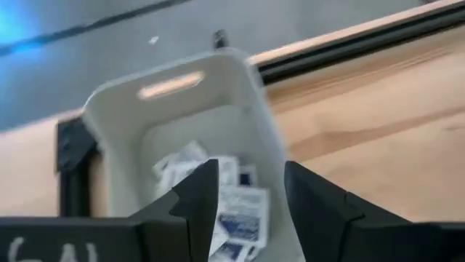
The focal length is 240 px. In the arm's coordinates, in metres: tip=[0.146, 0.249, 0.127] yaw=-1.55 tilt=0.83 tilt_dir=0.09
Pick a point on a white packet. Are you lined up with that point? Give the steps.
White packet: at (243, 201)
Where the gripper would land if lowered straight down: (257, 213)
Gap right in the picture ~ -0.013 m
Gap up in the picture ~ 0.010 m
Picture right, in the arm's axes = (cos(yaw), sin(yaw)) = (cos(-1.55), sin(-1.55)) = (0.021, -1.000)
Picture up, in the arm's axes = (-sin(yaw), cos(yaw)) = (1.000, 0.021)
Move = gap right * picture right + gap up * picture up = -0.013 * (0.021, -1.000) + 0.010 * (1.000, 0.021) = (0.010, 0.013) m
Goal = tip + move = (0.146, 0.249) + (0.010, 0.013) = (0.156, 0.262) m
Distance to move = sqrt(0.010**2 + 0.013**2) = 0.016 m
Lined up (within 0.02 m)? 0.016 < 0.02, so yes
